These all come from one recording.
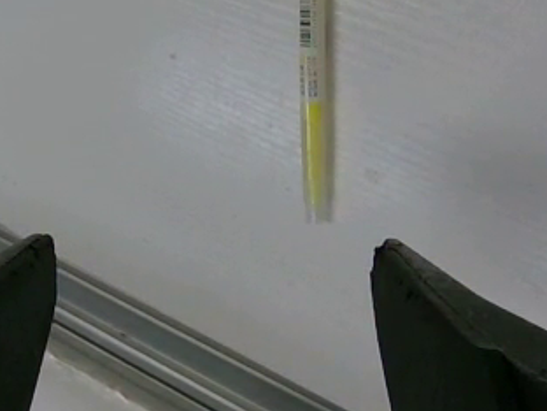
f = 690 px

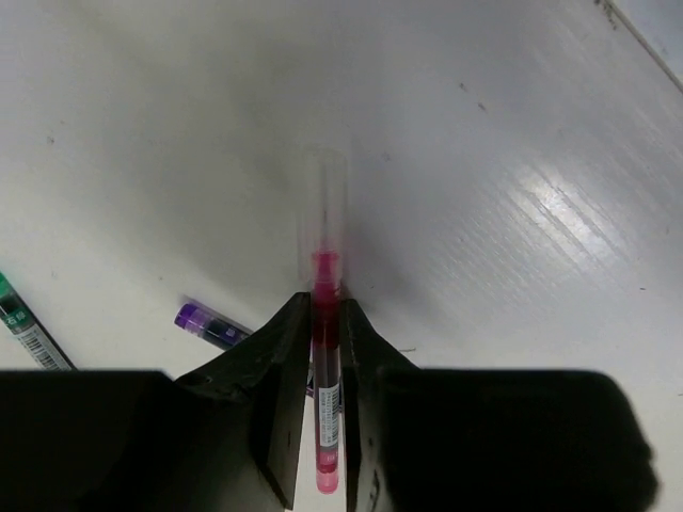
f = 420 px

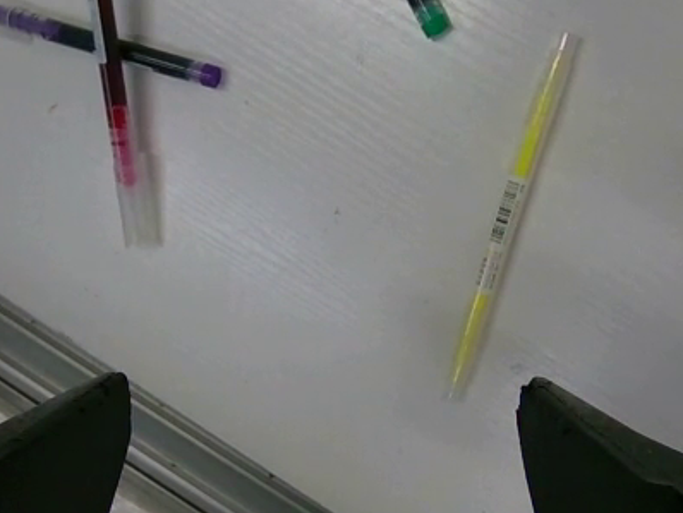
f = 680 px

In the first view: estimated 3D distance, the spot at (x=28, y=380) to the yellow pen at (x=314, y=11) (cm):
17.2
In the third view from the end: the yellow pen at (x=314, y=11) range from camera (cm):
25.2
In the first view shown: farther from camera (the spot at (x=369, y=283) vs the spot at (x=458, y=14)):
spot at (x=369, y=283)
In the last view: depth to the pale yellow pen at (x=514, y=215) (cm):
26.2
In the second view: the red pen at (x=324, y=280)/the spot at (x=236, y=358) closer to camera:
spot at (x=236, y=358)
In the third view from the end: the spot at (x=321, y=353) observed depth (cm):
32.1
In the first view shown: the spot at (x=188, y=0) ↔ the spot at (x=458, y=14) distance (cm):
11.0
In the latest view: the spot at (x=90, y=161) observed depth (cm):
32.0
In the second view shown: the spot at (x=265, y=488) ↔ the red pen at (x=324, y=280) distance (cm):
7.6
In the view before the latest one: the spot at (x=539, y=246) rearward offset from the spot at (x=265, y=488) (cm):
5.1
